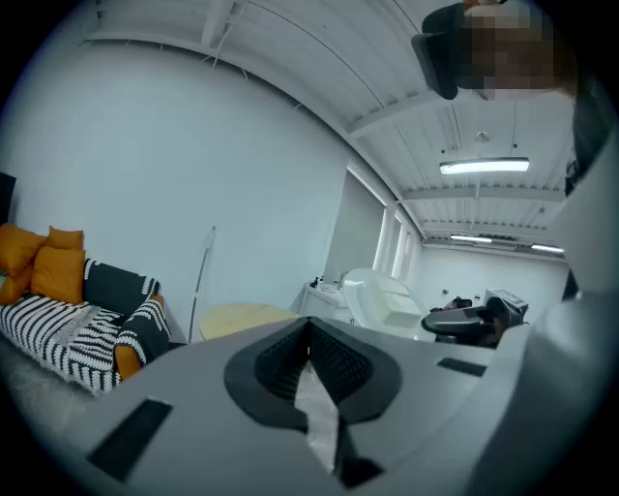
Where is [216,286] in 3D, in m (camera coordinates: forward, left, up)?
(1.047, 0.760, -0.311)

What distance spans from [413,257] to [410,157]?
3.260 metres

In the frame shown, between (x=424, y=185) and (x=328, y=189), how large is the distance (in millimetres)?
2140

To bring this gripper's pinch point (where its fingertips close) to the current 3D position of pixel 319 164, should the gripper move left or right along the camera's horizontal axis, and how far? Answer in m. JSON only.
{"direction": "right", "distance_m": 0.106}

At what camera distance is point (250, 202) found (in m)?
1.158

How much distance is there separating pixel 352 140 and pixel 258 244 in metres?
1.735

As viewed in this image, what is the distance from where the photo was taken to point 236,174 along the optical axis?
1.058m

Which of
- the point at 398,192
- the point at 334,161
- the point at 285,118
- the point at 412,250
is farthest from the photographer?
the point at 412,250

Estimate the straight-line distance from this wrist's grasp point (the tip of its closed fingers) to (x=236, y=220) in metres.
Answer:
1.199

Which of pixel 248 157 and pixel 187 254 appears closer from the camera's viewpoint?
pixel 187 254

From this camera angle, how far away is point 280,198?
4.330ft

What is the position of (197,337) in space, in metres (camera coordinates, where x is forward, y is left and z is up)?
(0.947, 0.956, -0.766)

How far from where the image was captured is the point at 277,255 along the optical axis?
1.355m

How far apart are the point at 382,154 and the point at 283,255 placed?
215.4 centimetres

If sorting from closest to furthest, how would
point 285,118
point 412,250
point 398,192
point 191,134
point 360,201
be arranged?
point 191,134 < point 285,118 < point 360,201 < point 398,192 < point 412,250

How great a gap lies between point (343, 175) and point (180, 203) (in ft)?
5.983

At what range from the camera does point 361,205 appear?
2256 millimetres

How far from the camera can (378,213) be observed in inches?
103.38

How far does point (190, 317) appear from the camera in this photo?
3.014ft

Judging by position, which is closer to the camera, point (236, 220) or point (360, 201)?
point (236, 220)

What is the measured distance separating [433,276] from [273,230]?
17.136 feet

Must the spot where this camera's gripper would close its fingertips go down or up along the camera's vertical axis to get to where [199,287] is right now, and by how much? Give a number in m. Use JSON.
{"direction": "down", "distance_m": 0.255}

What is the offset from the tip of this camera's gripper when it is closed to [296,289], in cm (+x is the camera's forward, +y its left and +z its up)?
(141.0, 15.1, -38.7)

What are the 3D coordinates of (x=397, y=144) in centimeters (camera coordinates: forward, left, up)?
(163.6, -125.6, 147.2)

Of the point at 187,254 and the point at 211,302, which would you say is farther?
the point at 211,302

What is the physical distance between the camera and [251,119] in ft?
3.412

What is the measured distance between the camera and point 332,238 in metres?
1.899
